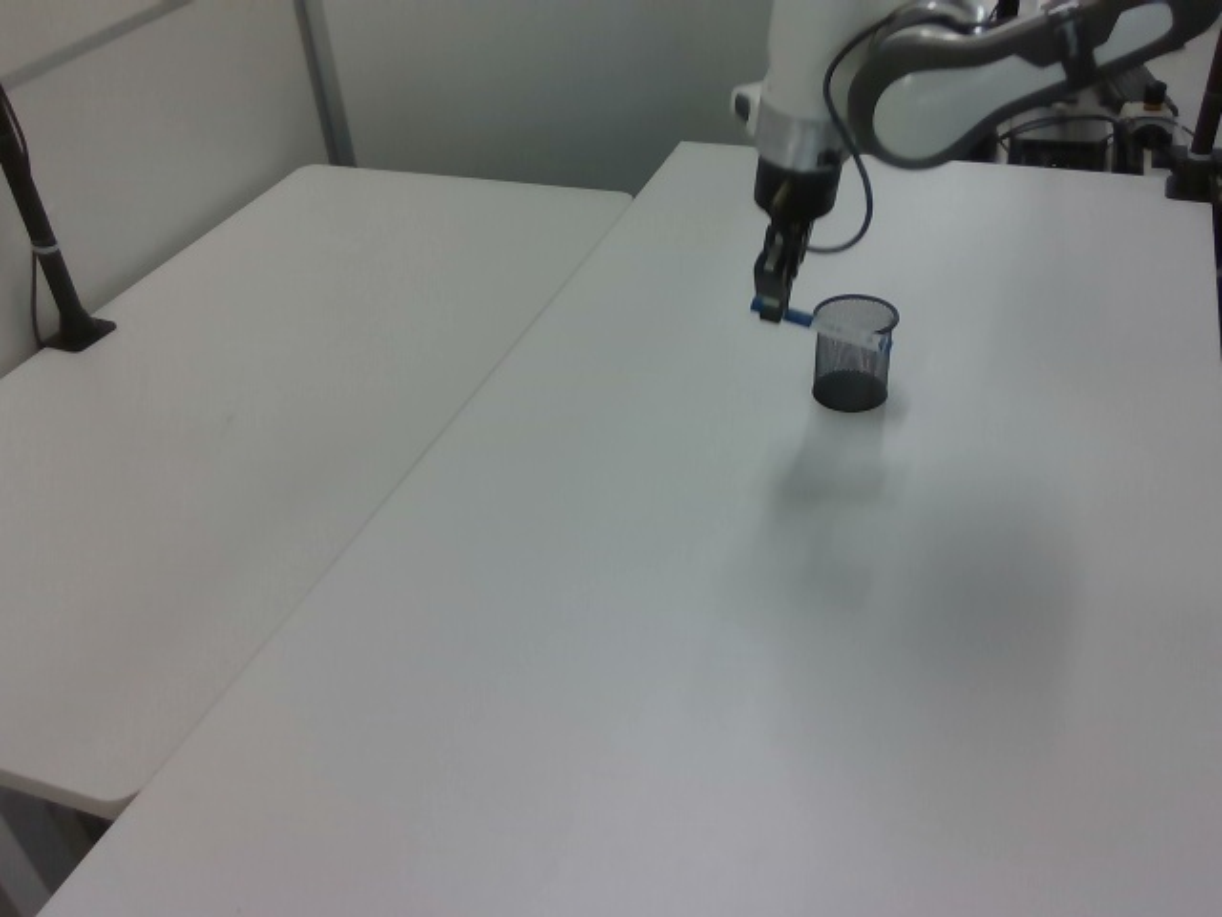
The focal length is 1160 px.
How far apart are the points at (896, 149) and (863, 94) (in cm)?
4.8
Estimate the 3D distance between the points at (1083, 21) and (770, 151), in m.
0.276
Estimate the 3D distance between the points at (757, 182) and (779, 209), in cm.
3.4
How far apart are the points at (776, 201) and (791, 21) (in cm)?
16.1
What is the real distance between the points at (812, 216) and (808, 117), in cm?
9.8
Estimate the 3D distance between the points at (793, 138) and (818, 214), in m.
0.085
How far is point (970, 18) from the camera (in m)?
0.899
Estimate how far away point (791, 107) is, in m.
0.964
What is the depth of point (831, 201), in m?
1.041
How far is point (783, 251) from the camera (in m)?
1.056
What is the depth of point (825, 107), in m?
0.958
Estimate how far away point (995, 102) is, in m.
0.841
